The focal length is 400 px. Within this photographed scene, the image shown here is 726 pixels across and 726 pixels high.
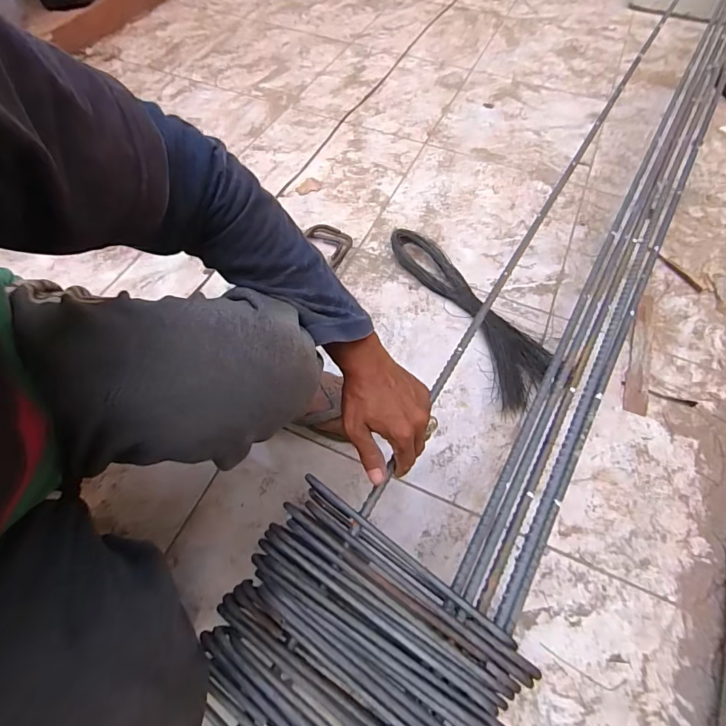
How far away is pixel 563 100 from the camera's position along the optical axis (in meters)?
1.121

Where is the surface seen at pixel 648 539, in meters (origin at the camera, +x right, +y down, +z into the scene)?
(0.404, 0.250, 0.570)

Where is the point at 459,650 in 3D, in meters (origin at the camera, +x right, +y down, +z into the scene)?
(0.082, 0.241, 0.344)

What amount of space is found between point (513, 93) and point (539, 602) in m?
1.267

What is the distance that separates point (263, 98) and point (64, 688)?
4.288 feet

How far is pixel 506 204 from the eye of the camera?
2.997ft

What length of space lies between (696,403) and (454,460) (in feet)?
1.397

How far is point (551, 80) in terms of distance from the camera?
117.1 cm

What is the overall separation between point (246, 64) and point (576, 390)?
1358mm

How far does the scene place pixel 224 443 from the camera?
9.59 inches

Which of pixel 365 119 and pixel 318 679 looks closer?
pixel 318 679

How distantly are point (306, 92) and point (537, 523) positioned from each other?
125.6 centimetres

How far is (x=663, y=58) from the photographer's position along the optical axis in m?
1.239

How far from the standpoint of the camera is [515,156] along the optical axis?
0.994m

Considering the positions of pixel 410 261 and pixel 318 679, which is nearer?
pixel 318 679

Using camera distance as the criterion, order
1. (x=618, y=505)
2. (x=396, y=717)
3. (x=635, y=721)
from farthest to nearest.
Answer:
1. (x=618, y=505)
2. (x=635, y=721)
3. (x=396, y=717)

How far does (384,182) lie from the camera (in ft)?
3.115

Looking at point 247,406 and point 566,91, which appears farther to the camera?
point 566,91

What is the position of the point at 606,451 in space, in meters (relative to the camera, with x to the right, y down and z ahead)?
(0.382, 0.139, 0.628)

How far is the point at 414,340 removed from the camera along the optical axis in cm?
72.8

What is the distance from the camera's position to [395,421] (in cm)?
38.2

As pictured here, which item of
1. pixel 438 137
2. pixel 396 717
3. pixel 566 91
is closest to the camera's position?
pixel 396 717

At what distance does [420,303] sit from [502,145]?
560 millimetres
